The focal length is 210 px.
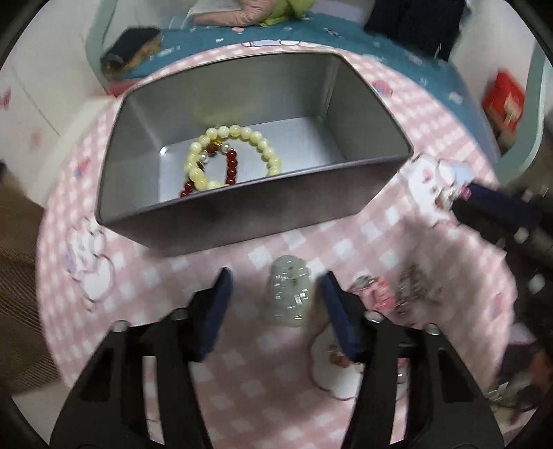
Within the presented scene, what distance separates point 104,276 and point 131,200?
0.079 m

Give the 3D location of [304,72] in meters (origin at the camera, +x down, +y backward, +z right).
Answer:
(-0.103, -0.119, 0.019)

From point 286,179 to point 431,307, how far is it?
0.145 m

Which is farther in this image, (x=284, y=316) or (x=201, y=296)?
(x=284, y=316)

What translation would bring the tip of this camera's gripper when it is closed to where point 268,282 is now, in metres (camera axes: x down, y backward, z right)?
(0.002, 0.006, -0.005)

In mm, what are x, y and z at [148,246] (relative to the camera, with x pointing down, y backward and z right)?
(13, -99, -70)

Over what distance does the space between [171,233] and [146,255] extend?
0.188 feet

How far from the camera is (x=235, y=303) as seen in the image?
0.120 m

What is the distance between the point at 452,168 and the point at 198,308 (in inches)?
9.78

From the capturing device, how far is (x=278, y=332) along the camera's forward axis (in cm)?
11.5

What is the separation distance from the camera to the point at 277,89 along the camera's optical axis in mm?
131

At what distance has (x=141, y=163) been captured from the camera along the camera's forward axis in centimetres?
11.4

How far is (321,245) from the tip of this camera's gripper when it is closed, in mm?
35

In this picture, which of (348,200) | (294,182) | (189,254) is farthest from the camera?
(189,254)

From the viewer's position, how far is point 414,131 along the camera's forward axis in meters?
0.172

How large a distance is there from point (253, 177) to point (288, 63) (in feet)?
0.274

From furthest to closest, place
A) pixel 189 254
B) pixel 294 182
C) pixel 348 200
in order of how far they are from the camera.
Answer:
pixel 189 254
pixel 348 200
pixel 294 182

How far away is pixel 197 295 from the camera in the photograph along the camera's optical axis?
0.090m

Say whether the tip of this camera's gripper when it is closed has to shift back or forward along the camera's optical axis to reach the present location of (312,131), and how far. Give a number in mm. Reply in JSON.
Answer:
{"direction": "forward", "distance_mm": 30}

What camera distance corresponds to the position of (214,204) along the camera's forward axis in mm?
76

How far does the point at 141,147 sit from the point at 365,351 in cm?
16.5

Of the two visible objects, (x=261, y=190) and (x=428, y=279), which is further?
(x=428, y=279)

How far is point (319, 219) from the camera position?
0.417ft

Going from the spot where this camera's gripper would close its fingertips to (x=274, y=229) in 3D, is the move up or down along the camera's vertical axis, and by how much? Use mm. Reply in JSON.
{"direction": "up", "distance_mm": 31}

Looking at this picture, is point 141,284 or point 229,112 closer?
point 141,284

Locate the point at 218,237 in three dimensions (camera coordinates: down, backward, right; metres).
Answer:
(0.009, -0.114, -0.032)

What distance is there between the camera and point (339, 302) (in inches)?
3.45
